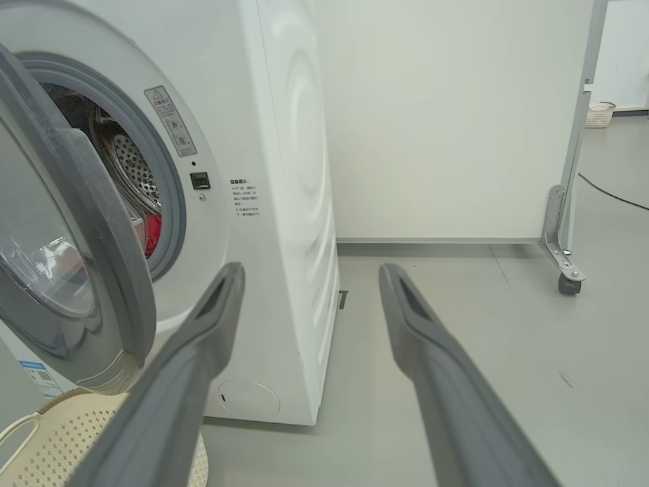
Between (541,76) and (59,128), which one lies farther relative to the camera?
(541,76)

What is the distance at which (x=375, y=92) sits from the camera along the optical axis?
34.13 inches

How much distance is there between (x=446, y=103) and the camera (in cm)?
85.8

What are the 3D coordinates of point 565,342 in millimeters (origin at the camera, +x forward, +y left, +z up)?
(705, -480, -199)

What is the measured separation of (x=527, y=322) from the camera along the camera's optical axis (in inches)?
30.37

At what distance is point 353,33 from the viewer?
32.30 inches

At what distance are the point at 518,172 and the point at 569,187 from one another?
132 millimetres

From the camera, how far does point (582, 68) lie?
80.4 centimetres

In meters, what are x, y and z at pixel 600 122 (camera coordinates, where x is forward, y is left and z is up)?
(2.278, -1.712, 0.752)

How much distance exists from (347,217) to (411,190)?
18.7 centimetres

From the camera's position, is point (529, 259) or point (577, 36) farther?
point (529, 259)

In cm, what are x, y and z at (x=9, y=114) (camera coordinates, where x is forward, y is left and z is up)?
(22.0, 21.6, 8.9)

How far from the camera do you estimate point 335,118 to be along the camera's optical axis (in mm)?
902

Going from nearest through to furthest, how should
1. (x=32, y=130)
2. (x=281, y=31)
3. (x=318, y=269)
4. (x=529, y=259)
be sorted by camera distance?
(x=32, y=130) < (x=281, y=31) < (x=318, y=269) < (x=529, y=259)

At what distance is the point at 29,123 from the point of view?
221 mm

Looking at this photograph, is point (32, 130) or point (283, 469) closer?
point (32, 130)

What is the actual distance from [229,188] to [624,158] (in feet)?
6.585

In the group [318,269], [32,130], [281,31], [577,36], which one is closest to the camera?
[32,130]

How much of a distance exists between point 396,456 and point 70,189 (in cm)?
55.5

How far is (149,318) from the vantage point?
31.2 cm

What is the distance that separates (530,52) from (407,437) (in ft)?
2.725

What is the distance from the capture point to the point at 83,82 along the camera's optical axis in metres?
0.371

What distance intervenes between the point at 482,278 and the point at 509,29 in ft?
1.883
